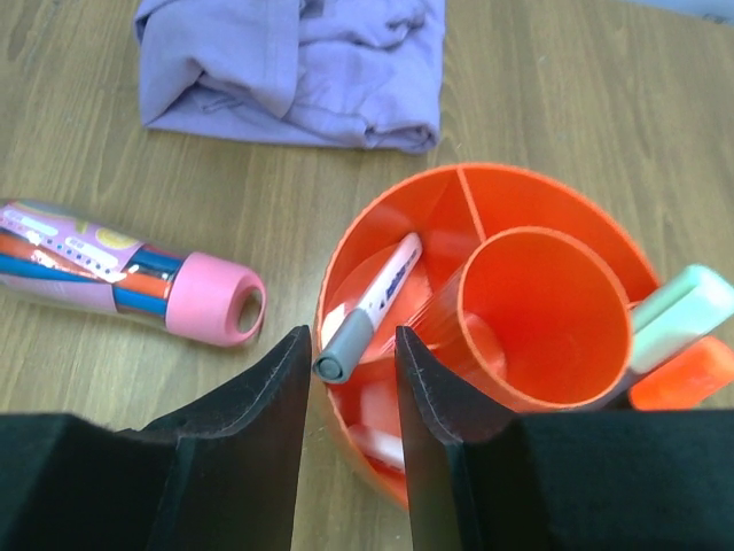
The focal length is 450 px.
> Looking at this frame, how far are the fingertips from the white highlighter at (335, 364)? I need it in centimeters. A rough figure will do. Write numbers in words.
one centimetre
